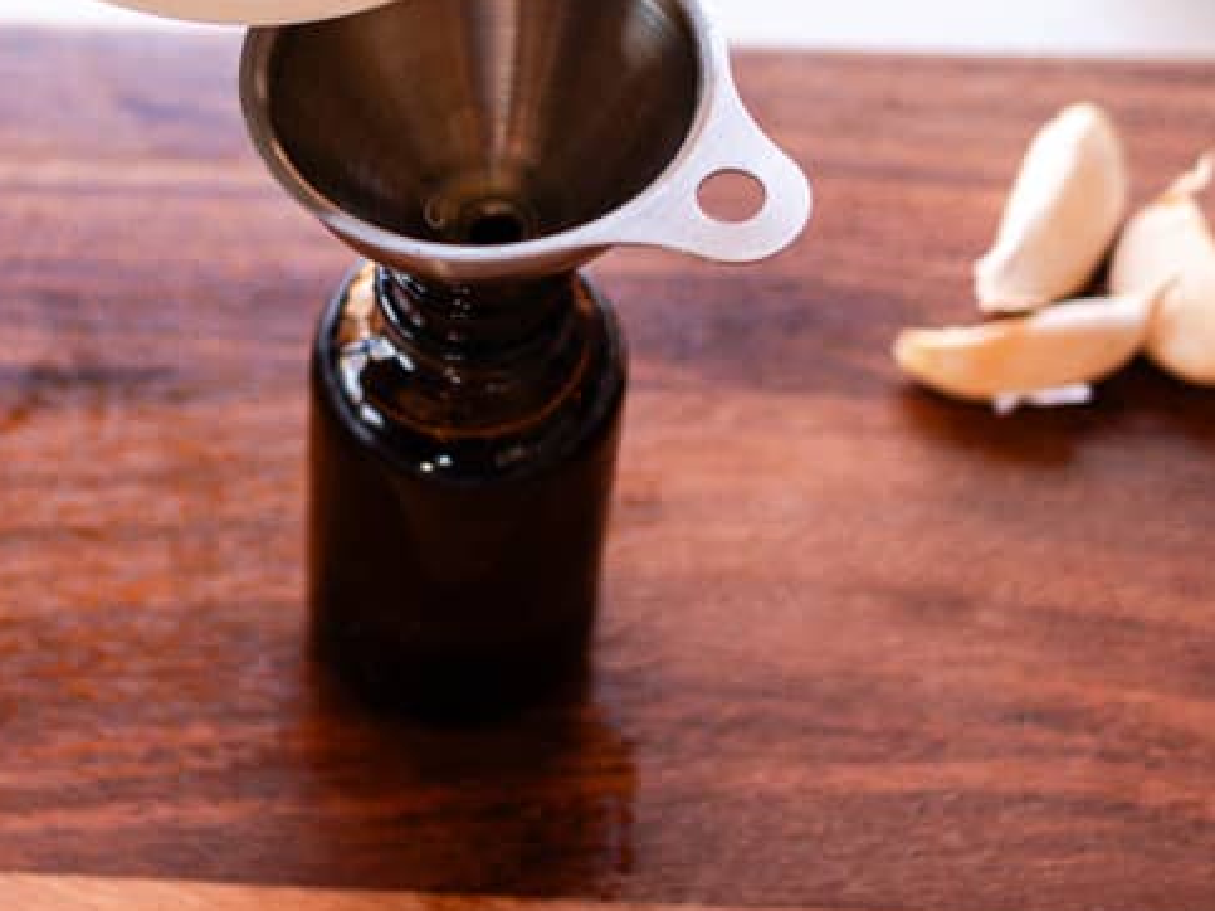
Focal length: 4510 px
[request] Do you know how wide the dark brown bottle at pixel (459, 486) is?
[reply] roughly 0.034m
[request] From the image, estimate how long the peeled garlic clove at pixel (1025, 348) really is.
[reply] roughly 0.031m
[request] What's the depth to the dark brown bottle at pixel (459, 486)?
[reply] roughly 0.513m
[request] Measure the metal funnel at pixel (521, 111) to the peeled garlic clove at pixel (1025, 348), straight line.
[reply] roughly 0.087m
